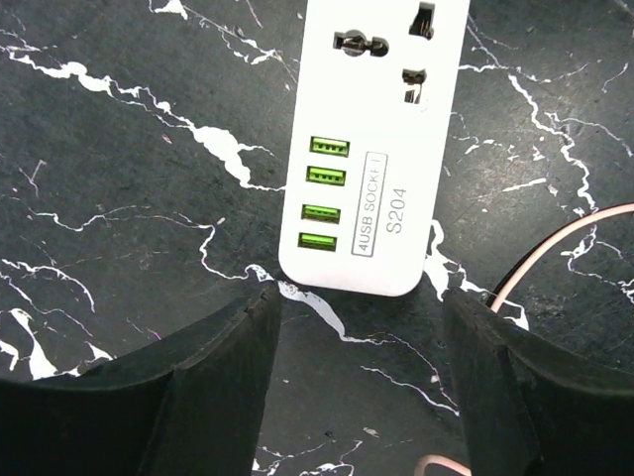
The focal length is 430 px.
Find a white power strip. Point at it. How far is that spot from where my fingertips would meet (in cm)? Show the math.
Where the fingertips would meet: at (359, 293), depth ≈ 14.9 cm
White power strip: at (381, 47), depth ≈ 13.1 cm
Forward = object depth - fingertip depth = 13.1 - 14.9 = -1.8 cm
Right of the fingertips ≈ 0.7 cm
Down from the fingertips ≈ -7.7 cm
Straight-line distance = √(forward² + right² + down²) = √((-1.8)² + 0.7² + (-7.7)²) = 7.9 cm
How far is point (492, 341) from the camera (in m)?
0.092
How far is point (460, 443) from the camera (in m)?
0.191
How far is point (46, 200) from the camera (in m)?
0.166
